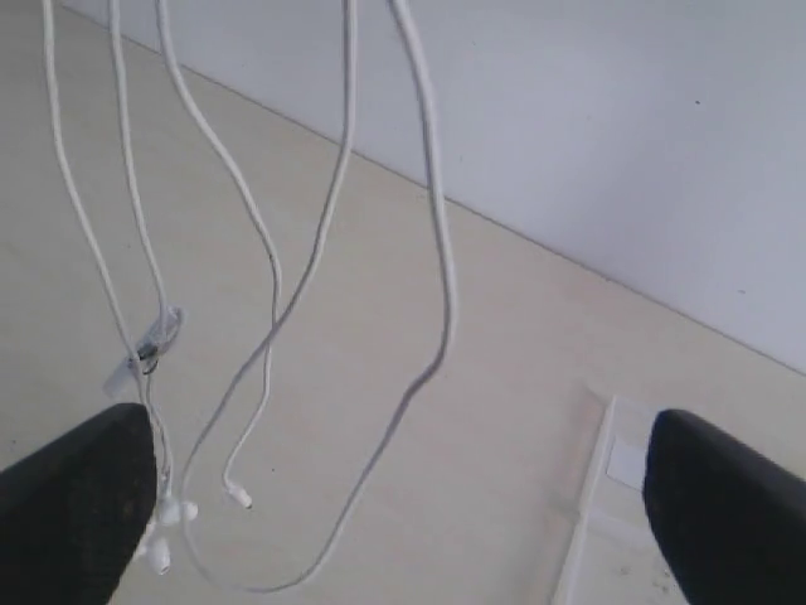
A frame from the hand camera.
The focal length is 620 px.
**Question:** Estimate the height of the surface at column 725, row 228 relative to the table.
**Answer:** 9 cm

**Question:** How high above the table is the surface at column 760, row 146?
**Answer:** 15 cm

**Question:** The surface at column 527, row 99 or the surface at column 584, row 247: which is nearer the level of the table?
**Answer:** the surface at column 584, row 247

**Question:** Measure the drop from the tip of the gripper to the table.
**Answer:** 25 cm

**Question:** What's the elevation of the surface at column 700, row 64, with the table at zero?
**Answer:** 19 cm

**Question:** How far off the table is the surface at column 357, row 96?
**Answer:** 6 cm

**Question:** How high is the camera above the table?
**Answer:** 35 cm

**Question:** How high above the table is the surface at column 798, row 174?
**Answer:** 15 cm

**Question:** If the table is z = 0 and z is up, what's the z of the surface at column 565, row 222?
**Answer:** 3 cm

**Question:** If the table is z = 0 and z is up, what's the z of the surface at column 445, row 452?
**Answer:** 0 cm

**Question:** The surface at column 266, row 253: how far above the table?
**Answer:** 0 cm

